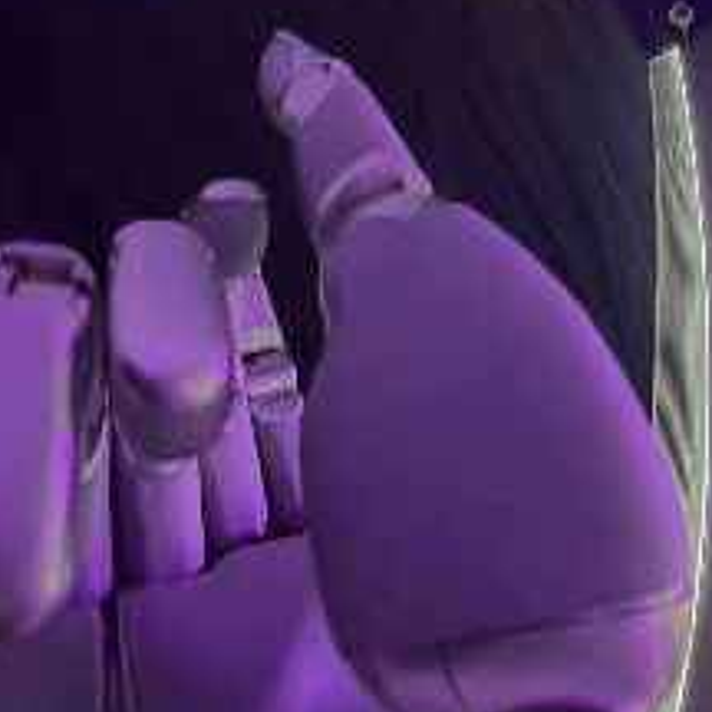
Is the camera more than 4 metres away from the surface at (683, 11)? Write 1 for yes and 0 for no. 0
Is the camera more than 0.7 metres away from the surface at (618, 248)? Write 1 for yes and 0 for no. 1
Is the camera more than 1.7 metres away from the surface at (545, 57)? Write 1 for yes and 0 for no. 0
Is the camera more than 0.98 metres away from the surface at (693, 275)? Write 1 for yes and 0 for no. 1
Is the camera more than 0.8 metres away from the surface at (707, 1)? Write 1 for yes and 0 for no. 1
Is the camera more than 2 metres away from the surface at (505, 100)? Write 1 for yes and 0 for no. 0
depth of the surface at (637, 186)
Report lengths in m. 1.69 metres
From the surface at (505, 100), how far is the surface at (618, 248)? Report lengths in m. 0.73 metres
